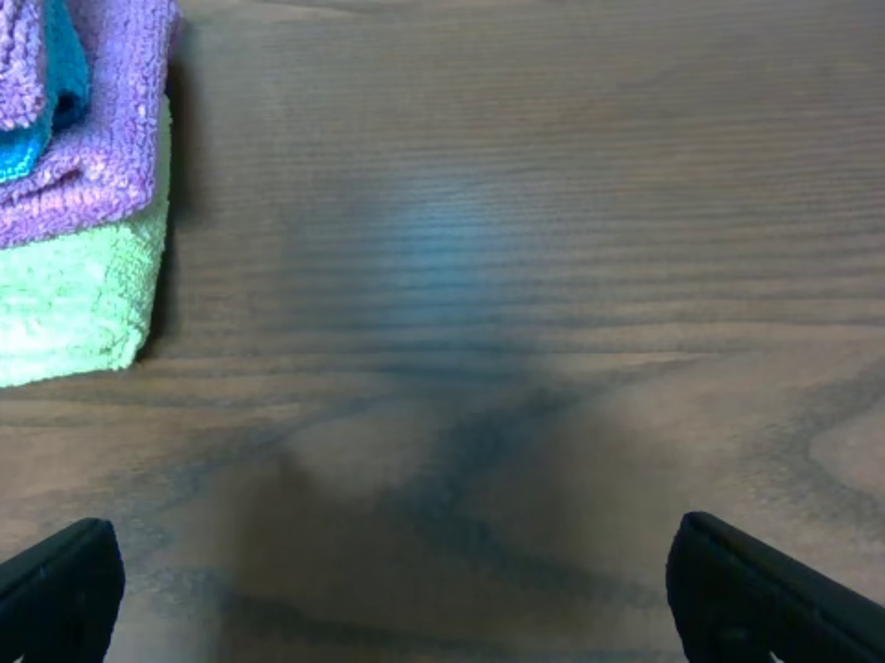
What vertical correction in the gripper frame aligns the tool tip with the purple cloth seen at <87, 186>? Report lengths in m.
up by 0.035 meters

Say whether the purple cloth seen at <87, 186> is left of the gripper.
yes

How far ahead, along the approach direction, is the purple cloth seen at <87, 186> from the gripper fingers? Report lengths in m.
around 0.101 meters

